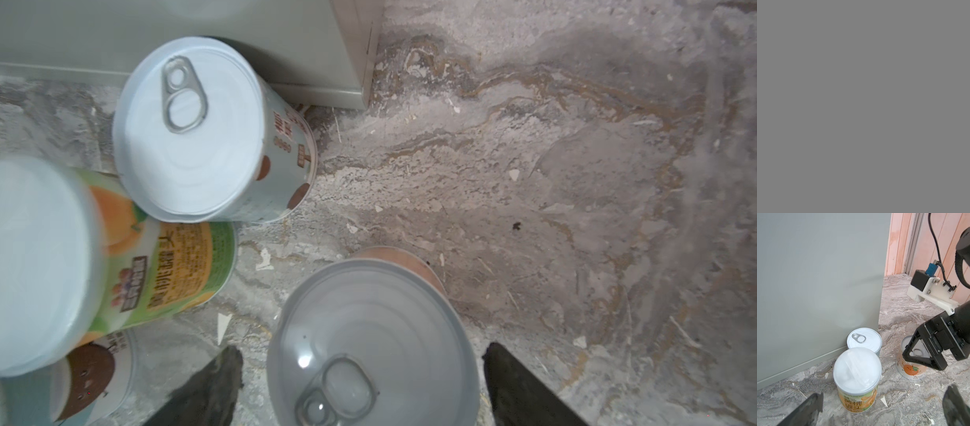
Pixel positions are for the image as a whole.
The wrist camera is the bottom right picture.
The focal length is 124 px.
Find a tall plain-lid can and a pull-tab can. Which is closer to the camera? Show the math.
Tall plain-lid can: pixel (857, 370), depth ≈ 19.2 cm
Pull-tab can: pixel (864, 339), depth ≈ 27.3 cm
Depths: 19.2 < 27.3
Closer: tall plain-lid can
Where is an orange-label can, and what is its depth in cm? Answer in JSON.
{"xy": [912, 369], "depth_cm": 25.9}
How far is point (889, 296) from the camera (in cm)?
55.0
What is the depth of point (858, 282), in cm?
22.7
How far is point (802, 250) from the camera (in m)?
0.16
